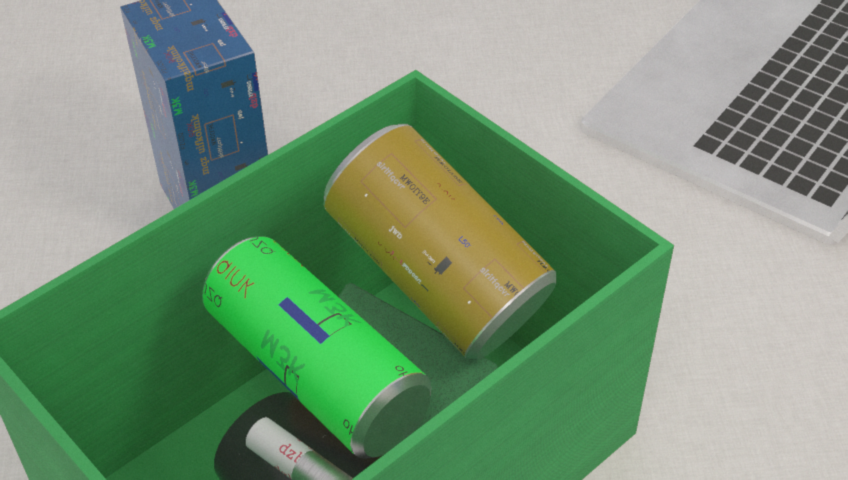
Camera-to-can at 438,240 range, in millimetres?
629
Check whether the distance from the camera to the point at 379,190 exceeds 2000 mm.
no
Work out whether the point at 718,131 or the point at 591,233 is the more distant one.
point at 718,131
is the camera less than 2000 mm away from the box at 195,93
yes
How far from the camera would you say the point at 421,249 is, in millimetres?
631
Which has more distance from the camera: the point at 699,276 or the point at 773,25?
point at 773,25
Please report the distance between the lens and the point at 771,109. In millimetres, please.
950
